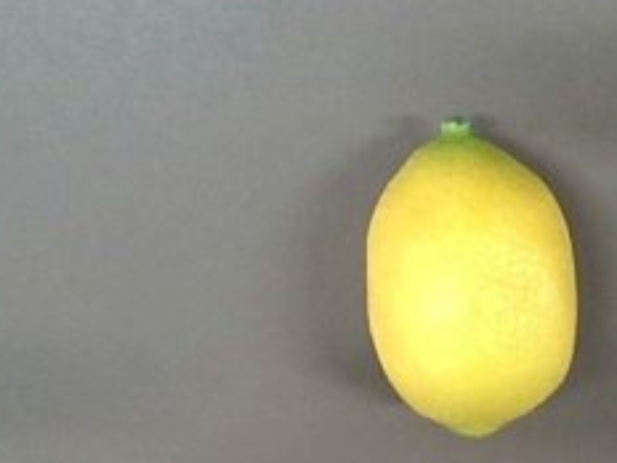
The camera is separated from the lemon by 28.4 cm.
A grasp on the lemon requires a jaw opening of about 5.9 cm.
The actual length of the lemon is close to 8.9 cm.
